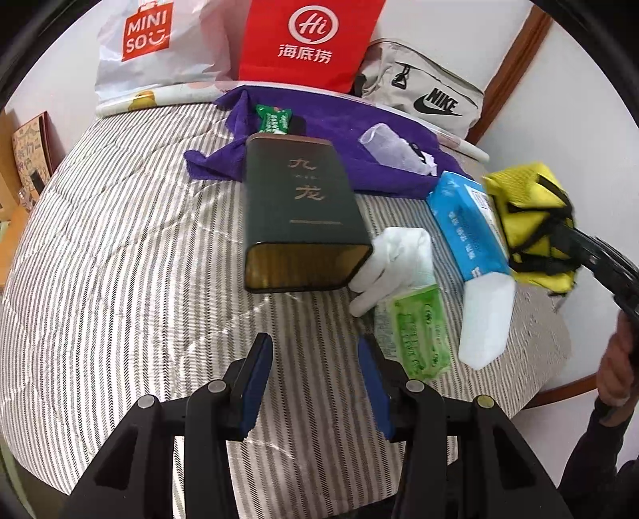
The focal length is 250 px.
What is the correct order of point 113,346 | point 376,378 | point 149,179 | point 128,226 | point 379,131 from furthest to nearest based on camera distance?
1. point 379,131
2. point 149,179
3. point 128,226
4. point 113,346
5. point 376,378

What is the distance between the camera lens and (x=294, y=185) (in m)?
0.152

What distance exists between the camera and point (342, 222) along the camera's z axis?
14.8 cm

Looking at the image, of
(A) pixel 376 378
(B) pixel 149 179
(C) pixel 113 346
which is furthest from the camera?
(B) pixel 149 179

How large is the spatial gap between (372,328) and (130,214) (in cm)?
24.2

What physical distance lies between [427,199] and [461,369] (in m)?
0.219

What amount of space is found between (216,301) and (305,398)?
0.092 meters

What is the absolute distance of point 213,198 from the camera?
8.28 inches

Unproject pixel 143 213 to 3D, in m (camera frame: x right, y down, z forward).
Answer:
(-0.160, -0.060, 0.183)

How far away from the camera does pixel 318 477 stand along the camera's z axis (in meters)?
0.126

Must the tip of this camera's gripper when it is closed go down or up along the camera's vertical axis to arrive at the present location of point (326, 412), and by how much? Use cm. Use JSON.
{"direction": "down", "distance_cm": 5.8}

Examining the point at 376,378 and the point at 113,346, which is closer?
the point at 376,378

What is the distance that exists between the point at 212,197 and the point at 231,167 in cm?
3.4

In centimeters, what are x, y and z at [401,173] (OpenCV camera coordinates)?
(9.9, -11.9, 25.1)

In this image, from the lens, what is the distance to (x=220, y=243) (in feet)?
0.625

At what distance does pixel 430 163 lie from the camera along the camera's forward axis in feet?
1.115

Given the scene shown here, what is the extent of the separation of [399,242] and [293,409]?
0.495ft

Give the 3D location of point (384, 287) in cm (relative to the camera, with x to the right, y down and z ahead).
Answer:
(5.3, 0.8, 18.3)

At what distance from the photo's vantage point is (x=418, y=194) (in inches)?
11.25

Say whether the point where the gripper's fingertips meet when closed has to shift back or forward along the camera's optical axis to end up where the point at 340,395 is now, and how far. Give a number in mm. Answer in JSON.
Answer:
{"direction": "forward", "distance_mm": 28}

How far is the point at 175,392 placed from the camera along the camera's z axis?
0.424 ft

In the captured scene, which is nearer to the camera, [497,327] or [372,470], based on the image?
[372,470]

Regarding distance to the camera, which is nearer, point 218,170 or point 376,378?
point 376,378

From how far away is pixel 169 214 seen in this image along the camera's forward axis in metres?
0.190

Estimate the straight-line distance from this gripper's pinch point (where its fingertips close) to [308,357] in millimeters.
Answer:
42

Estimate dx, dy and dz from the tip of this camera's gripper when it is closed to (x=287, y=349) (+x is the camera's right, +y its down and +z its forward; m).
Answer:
(-0.019, 0.015, 0.035)

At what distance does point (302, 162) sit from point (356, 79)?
42.0 cm
